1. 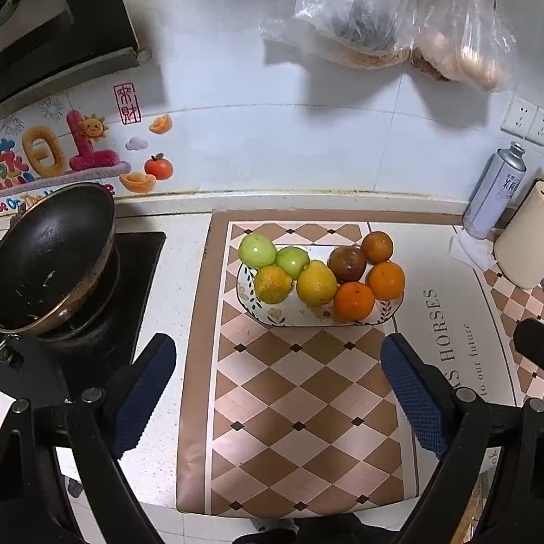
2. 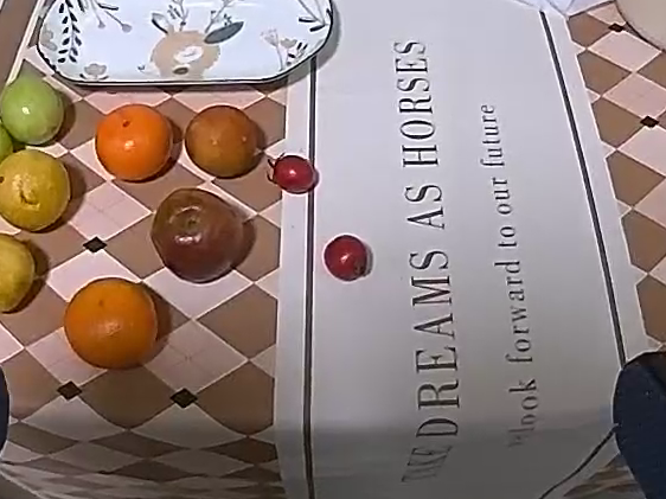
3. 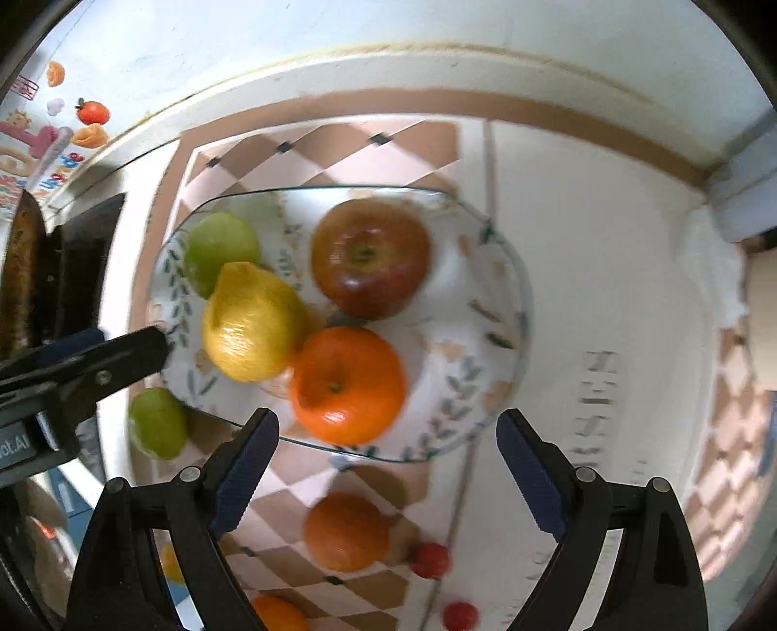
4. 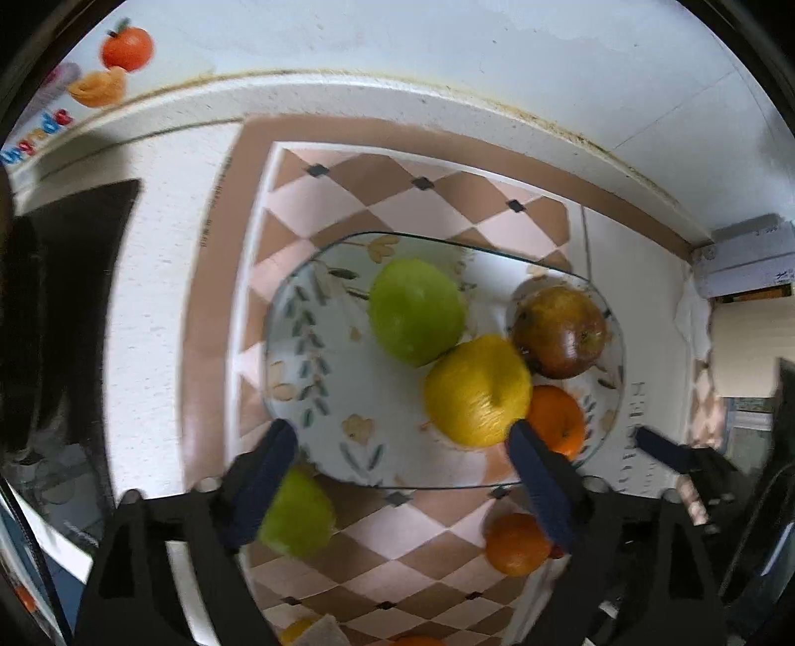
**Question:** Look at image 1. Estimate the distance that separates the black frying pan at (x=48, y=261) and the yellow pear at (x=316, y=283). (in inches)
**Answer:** It's about 20.0 in.

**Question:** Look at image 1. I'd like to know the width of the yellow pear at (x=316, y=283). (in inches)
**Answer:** About 2.4 in, judging by the image.

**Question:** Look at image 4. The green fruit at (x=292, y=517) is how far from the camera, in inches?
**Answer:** It's roughly 5.7 in from the lens.

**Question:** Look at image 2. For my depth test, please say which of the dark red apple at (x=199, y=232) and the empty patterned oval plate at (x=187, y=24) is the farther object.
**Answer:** The more distant is the empty patterned oval plate.

